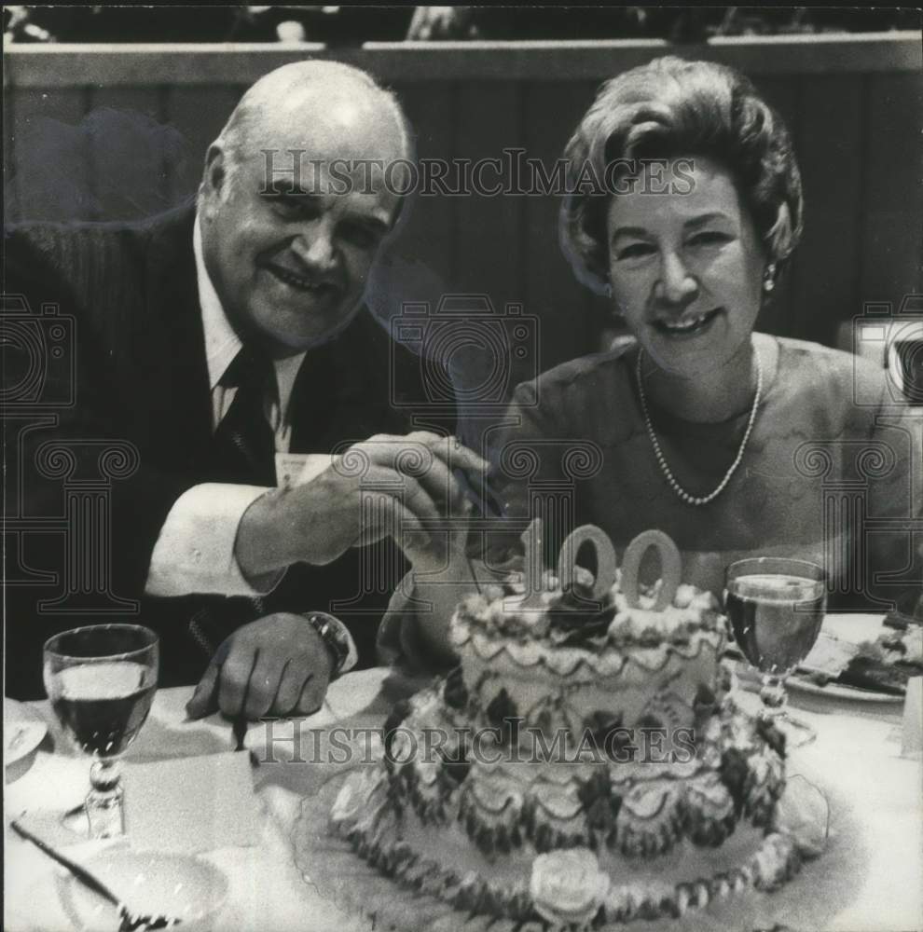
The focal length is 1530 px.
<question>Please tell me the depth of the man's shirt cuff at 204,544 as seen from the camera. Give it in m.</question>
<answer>1.327</answer>
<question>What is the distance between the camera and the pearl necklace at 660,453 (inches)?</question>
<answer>52.9</answer>
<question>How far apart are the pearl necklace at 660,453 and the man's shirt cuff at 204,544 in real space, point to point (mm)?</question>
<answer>405</answer>
